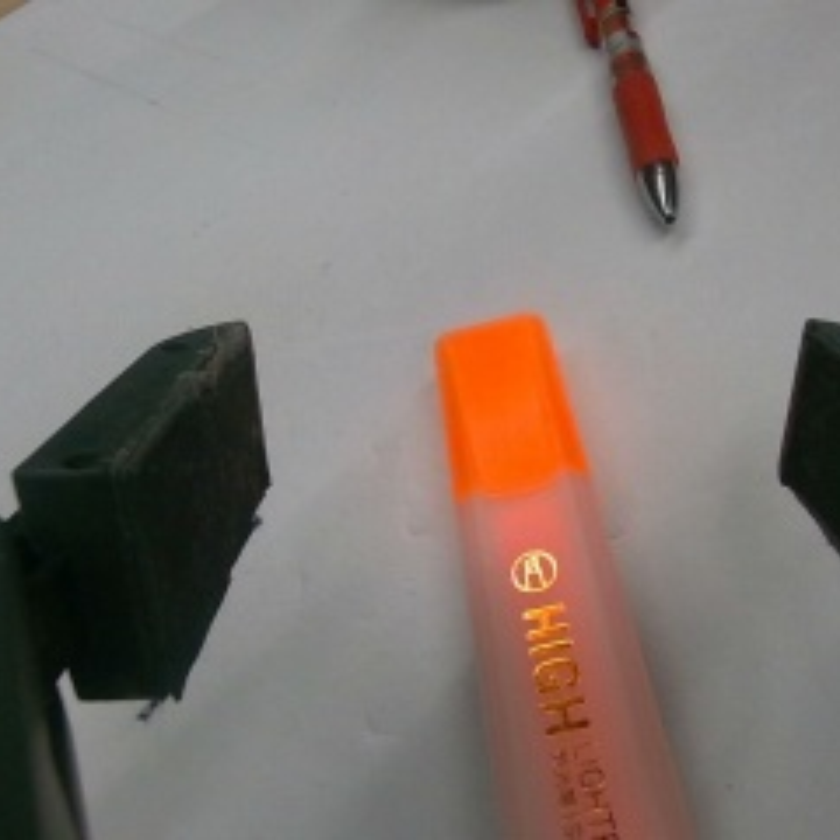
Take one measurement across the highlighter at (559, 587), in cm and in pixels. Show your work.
Actual size ≈ 2.3 cm
Edge pixels: (470, 610), (612, 574)
Apparent size = √((612 − 470)² + (610 − 574)²) = 146 px
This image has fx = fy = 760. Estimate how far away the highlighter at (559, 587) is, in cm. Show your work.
Distance from the camera = focal length × actual size ÷ apparent size = 760 × 2.3 ÷ 146 = 12.0 cm
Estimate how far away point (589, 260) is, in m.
0.176
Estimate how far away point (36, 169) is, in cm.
25.6
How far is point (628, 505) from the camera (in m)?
0.137
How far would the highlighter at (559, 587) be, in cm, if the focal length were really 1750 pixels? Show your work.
Distance from the camera = focal length × actual size ÷ apparent size = 1750 × 2.3 ÷ 146 = 27.6 cm
